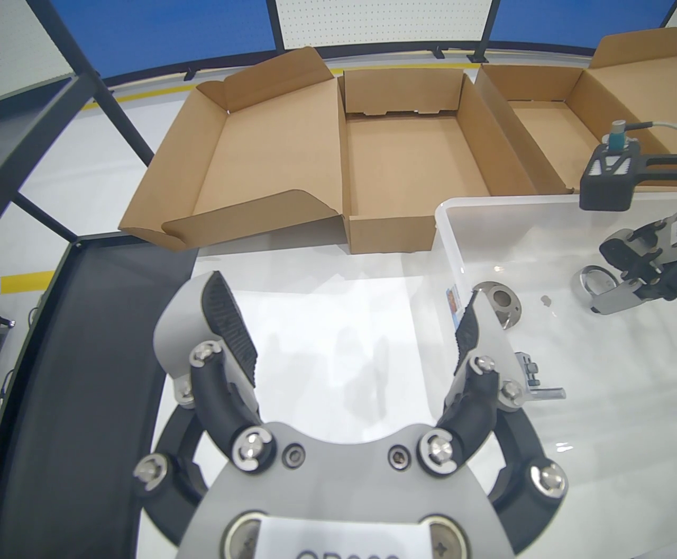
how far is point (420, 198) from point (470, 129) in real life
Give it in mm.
160 millimeters

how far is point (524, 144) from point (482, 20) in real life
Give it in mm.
1536 millimeters

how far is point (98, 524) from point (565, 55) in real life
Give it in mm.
2524 millimeters

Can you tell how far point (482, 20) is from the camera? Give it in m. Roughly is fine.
1.17 meters

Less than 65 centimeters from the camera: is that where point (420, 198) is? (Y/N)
Y

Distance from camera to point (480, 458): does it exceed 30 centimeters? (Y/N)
N

